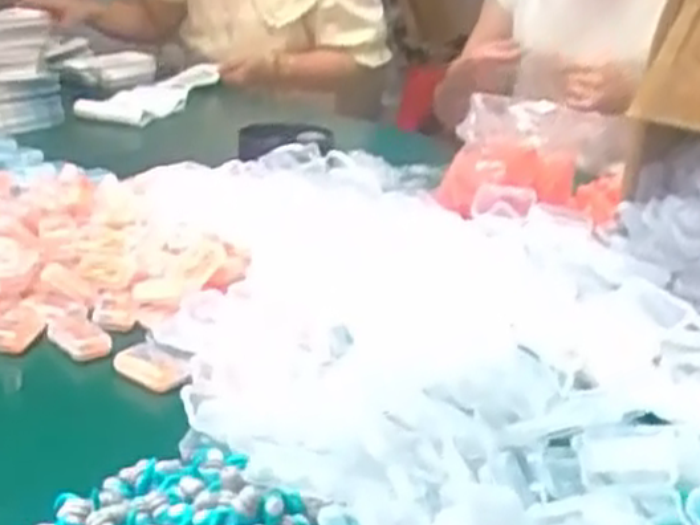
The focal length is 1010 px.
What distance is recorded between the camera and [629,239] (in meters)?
0.897

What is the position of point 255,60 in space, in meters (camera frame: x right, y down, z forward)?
(-0.167, -0.352, 1.776)

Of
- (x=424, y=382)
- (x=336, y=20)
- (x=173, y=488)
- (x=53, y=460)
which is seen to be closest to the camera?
(x=173, y=488)

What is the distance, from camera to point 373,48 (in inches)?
69.55

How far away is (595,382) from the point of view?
0.786m

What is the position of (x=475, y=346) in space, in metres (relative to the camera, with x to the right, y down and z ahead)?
(0.093, 0.064, 0.780)

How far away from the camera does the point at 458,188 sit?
1.138 metres

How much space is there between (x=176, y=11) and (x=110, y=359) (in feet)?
4.434

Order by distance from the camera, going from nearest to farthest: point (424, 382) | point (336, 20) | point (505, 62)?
point (424, 382), point (505, 62), point (336, 20)

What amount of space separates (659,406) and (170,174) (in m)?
0.544

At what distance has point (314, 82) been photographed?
5.889ft

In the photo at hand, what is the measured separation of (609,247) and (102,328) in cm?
44.0

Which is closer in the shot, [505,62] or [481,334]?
[481,334]

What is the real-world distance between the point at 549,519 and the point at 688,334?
0.939 feet

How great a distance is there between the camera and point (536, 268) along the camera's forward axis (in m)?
0.905

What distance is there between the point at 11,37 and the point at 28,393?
77.9cm

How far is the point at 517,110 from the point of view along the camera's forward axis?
3.513ft

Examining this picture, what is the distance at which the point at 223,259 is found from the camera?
893 millimetres

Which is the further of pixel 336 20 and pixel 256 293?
pixel 336 20

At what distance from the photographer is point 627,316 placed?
2.693 feet

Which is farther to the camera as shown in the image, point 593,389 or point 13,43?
point 13,43

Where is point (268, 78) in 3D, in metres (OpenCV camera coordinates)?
(-0.140, -0.310, 1.724)

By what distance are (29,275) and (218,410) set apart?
0.297 m
